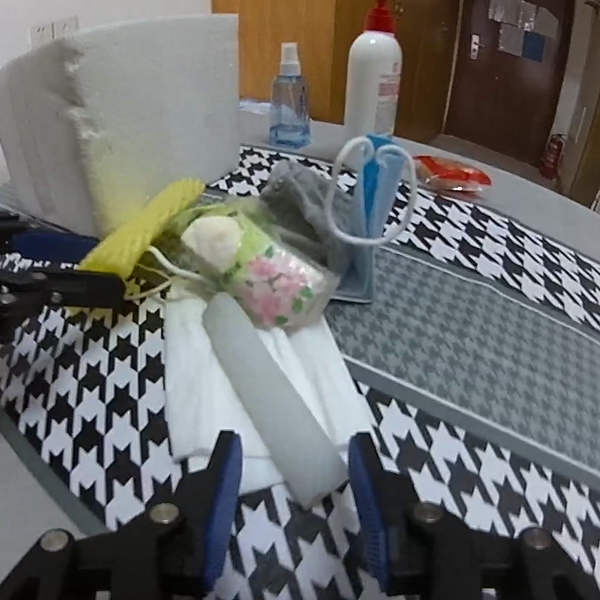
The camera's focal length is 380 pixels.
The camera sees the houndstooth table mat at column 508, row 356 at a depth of 18.3 centimetres.
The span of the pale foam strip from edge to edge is 2.1 centimetres.
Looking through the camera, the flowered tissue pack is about 16.4 centimetres away.
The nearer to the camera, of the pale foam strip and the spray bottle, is the pale foam strip.
